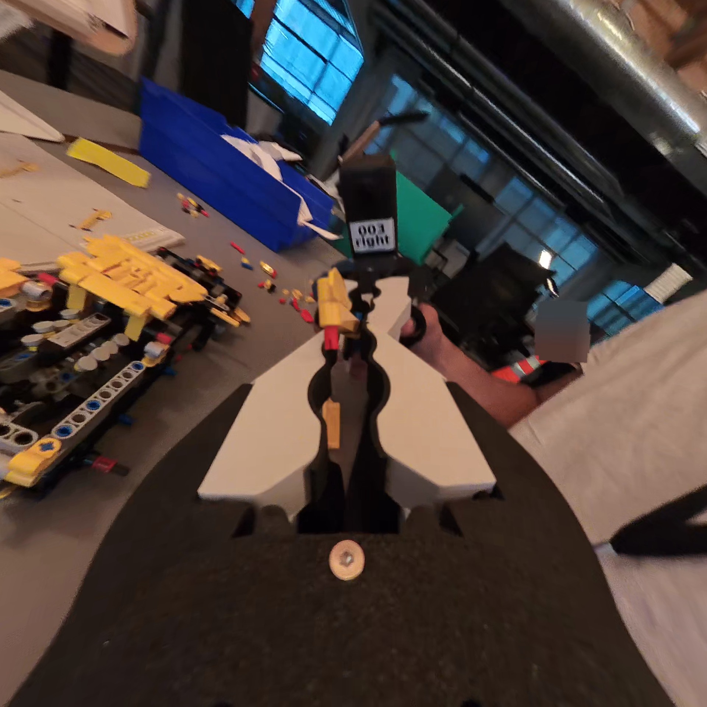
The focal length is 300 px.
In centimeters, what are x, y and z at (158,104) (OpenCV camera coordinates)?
(-28.7, -36.7, 43.7)

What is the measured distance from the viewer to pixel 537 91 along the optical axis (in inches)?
155.85

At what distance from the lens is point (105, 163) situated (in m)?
0.391

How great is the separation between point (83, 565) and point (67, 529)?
18mm

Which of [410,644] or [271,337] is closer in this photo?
[410,644]

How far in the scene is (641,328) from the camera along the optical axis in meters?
0.317

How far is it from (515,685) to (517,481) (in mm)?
35

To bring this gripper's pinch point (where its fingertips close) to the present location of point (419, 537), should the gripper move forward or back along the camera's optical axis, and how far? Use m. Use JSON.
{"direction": "back", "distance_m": 0.100}

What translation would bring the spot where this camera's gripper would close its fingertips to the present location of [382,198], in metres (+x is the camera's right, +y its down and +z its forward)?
(0.024, -0.114, 0.092)

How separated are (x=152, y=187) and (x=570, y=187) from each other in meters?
6.243

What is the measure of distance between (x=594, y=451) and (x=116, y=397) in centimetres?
35.6

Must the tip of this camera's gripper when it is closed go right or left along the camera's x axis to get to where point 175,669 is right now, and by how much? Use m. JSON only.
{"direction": "left", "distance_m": 0.023}

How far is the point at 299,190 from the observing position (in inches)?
25.16

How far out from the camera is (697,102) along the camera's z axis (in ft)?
8.169

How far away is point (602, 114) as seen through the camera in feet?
11.485

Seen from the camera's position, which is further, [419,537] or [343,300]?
[343,300]

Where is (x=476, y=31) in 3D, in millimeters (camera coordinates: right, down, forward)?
(1621, -4234, 3905)

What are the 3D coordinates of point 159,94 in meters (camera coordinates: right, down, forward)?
(-0.283, -0.378, 0.432)

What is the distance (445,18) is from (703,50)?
306.9 cm

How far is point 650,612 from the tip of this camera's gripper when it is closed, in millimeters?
232

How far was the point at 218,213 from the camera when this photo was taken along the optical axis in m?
0.499

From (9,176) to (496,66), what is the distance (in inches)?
230.28

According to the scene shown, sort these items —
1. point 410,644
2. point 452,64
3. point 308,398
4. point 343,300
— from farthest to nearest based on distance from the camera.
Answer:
point 452,64, point 343,300, point 308,398, point 410,644

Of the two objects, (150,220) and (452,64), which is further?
(452,64)

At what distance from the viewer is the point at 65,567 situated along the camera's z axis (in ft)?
0.415

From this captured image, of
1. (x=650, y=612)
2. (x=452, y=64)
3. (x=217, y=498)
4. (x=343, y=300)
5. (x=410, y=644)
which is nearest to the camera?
(x=410, y=644)

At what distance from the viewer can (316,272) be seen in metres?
0.564
